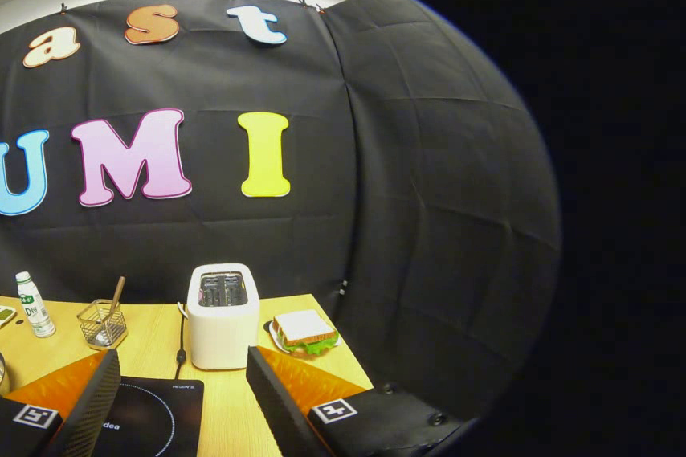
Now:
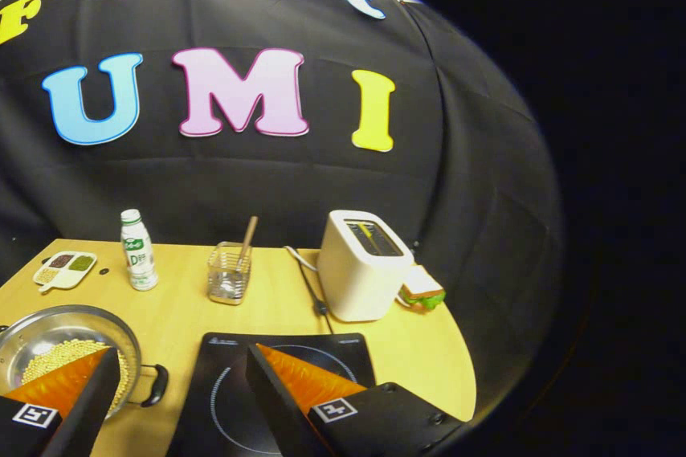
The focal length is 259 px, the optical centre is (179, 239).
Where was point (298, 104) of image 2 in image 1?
[180, 164]
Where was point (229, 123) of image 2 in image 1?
[119, 191]
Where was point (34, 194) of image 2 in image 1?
out of view
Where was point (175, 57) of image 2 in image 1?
[73, 131]
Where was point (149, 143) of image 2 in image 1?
[57, 213]
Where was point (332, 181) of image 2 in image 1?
[225, 235]
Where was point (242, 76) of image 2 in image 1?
[128, 144]
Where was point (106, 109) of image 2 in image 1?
[23, 183]
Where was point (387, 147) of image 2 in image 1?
[283, 191]
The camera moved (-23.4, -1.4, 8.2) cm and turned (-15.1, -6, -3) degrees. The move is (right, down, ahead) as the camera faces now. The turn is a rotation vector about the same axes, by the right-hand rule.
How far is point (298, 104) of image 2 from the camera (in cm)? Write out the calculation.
Match in image 1: (180, 164)
Lens distortion: too large to triangulate
Depth ≈ 57.1 cm
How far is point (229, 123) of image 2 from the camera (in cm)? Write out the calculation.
Match in image 1: (119, 191)
Lens distortion: too large to triangulate
Depth ≈ 64.0 cm
